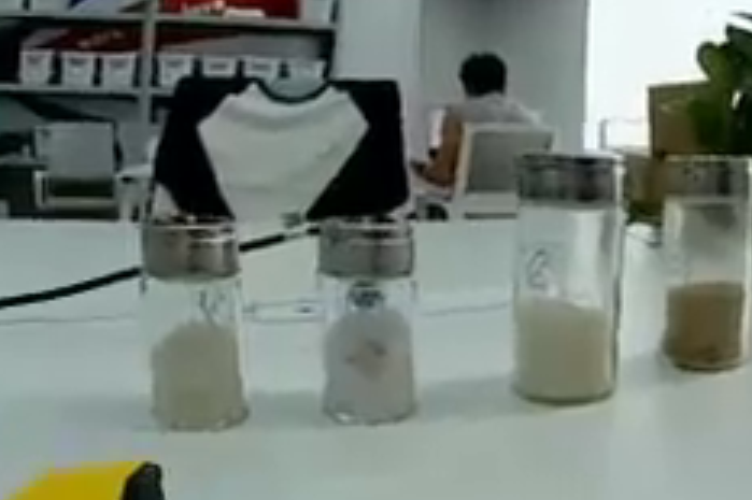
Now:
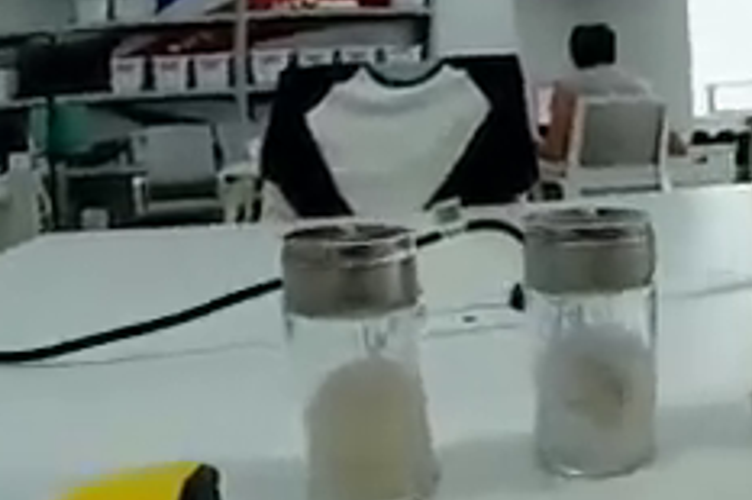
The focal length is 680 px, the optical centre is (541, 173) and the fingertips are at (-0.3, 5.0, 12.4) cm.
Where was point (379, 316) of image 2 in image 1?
[207, 283]
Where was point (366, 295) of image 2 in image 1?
[198, 266]
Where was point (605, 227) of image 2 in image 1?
[382, 231]
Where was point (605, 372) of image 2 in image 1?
[372, 339]
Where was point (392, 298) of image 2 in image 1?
[217, 269]
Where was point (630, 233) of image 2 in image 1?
[399, 234]
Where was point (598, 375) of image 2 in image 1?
[366, 340]
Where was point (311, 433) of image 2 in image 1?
[155, 373]
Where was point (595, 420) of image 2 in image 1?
[365, 375]
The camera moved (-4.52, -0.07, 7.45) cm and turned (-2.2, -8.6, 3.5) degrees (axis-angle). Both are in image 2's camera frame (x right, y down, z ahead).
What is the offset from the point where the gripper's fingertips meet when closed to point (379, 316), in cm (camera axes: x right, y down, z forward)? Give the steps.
Match in image 1: (207, 283)
Lens distortion: too large to triangulate
Depth by eye ≈ 19.1 cm
Right of the camera ≈ -4.7 cm
Down from the camera ≈ 4.2 cm
Offset = (right, down, depth) - fingertips = (-4.7, 4.2, 19.1) - (-0.3, 5.0, 12.4) = (-4.4, -0.8, 6.7) cm
Is that point where the fingertips would close? no
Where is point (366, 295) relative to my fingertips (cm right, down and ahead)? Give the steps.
Match in image 1: (198, 266)
Lens distortion: too large to triangulate
Depth by eye ≈ 19.0 cm
Right of the camera ≈ -5.1 cm
Down from the camera ≈ 3.5 cm
Offset = (right, down, depth) - fingertips = (-5.1, 3.5, 19.0) - (-0.3, 5.0, 12.4) = (-4.8, -1.5, 6.6) cm
Is that point where the fingertips would close? no
